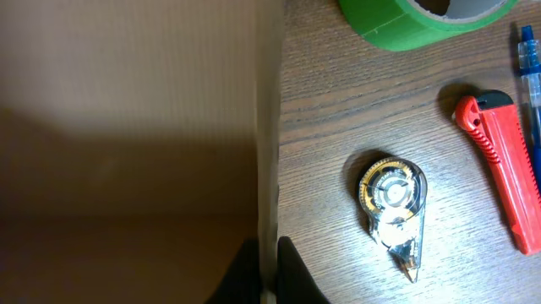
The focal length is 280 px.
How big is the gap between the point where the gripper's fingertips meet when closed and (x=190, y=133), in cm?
10.2

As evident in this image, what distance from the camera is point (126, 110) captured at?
0.168 m

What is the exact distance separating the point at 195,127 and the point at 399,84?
0.466 ft

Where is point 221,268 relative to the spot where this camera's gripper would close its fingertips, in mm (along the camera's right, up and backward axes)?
(-25, -26, -44)

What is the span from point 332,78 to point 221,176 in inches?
3.89

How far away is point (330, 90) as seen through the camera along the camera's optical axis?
7.35 inches

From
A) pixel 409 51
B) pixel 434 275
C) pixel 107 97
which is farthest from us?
pixel 434 275

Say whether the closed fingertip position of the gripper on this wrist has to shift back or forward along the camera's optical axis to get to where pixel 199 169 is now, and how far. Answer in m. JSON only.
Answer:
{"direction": "forward", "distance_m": 0.080}

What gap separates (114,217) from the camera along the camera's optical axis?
0.590ft

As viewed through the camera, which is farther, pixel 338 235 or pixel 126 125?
pixel 338 235

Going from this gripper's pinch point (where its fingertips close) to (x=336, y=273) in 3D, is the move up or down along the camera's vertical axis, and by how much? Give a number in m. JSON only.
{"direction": "down", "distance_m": 0.058}

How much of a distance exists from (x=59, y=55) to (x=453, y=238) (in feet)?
0.994

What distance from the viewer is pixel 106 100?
167 millimetres

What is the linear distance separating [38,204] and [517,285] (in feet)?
1.225

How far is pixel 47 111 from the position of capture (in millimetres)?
167

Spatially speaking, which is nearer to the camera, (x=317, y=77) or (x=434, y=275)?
(x=317, y=77)

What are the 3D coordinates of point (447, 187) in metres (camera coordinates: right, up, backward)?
(0.135, -0.027, -0.208)

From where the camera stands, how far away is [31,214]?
0.179m

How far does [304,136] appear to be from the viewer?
190 mm

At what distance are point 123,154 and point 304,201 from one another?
0.125 metres

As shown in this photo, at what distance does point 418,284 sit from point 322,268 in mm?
83

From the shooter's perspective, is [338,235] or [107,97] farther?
[338,235]

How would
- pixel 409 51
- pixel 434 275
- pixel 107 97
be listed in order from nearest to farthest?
pixel 107 97
pixel 409 51
pixel 434 275

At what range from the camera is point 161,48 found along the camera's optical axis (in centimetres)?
16.3

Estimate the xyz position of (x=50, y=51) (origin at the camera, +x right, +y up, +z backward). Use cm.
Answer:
(-13.1, 6.0, -16.0)

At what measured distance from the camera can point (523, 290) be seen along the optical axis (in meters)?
0.231

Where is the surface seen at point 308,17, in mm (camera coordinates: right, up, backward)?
(24, 88, -178)
